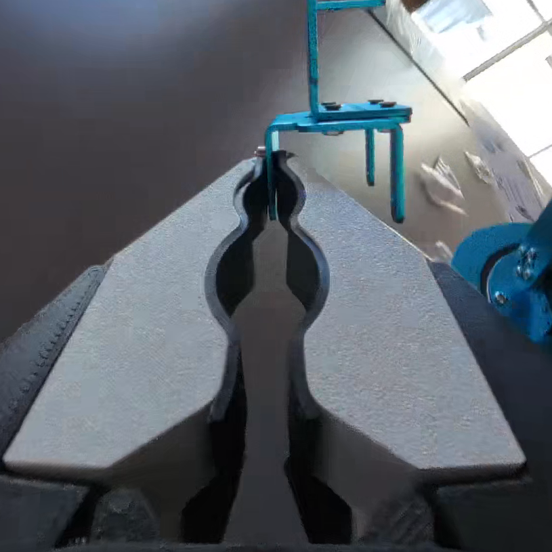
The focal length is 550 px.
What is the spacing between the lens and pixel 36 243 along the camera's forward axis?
0.169 meters

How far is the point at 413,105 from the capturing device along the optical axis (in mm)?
575

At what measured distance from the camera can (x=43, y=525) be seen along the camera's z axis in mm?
63

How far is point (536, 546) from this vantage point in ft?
0.200

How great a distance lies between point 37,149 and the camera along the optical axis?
18.3 cm

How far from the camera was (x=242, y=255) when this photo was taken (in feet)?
0.349

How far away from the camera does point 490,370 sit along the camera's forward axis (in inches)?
3.08
